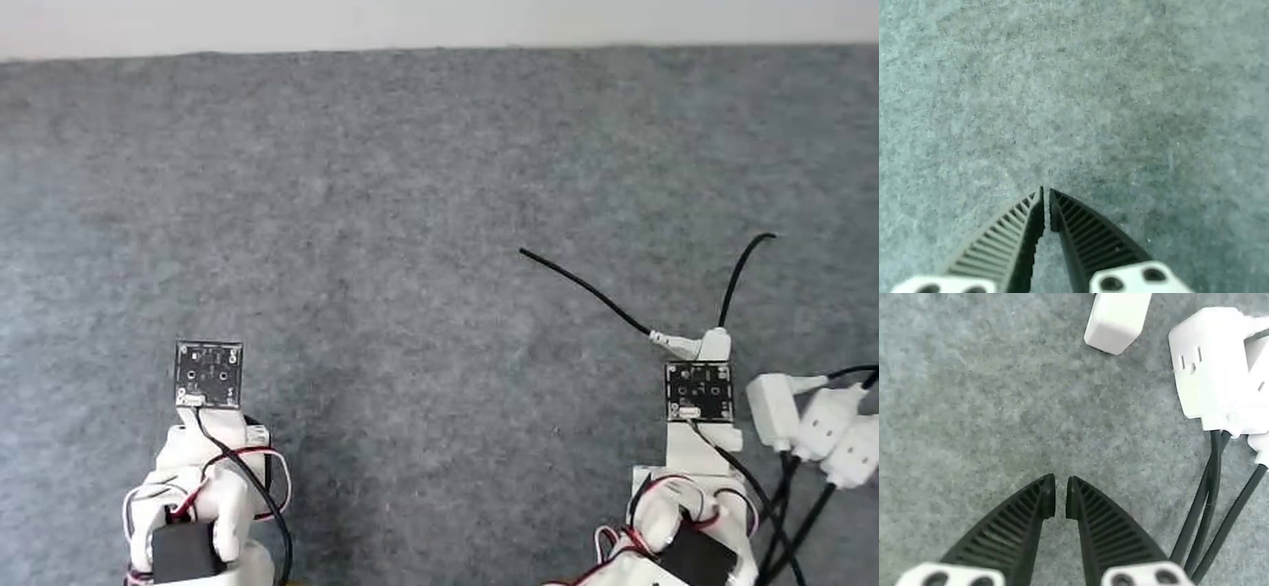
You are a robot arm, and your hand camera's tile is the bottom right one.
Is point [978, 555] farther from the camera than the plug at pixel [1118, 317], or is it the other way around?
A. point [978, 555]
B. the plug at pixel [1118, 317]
B. the plug at pixel [1118, 317]
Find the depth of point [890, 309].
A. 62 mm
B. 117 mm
B. 117 mm
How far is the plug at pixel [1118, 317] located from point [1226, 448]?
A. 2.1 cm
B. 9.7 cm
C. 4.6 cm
B. 9.7 cm
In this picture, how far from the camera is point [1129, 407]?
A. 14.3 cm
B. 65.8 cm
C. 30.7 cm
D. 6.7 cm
A. 14.3 cm
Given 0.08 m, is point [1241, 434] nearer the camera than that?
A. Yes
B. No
B. No
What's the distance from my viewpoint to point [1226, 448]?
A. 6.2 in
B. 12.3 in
A. 6.2 in
